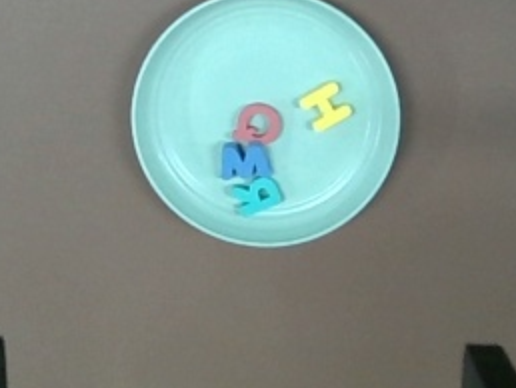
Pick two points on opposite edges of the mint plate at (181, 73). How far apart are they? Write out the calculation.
True size ≈ 20.1 cm
Edge pixels: (131, 118), (401, 118)
Size in pixels = 401 - 131 = 270 px
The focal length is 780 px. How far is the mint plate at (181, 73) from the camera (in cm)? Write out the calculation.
Distance from the camera = focal length · true size / size in pixels = 780 · 20.1 / 270 = 58.1 cm
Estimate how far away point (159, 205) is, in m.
0.620
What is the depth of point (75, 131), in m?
0.605
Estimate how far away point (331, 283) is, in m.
0.637
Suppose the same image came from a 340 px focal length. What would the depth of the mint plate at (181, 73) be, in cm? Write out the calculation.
Distance from the camera = focal length · true size / size in pixels = 340 · 20.1 / 270 = 25.3 cm
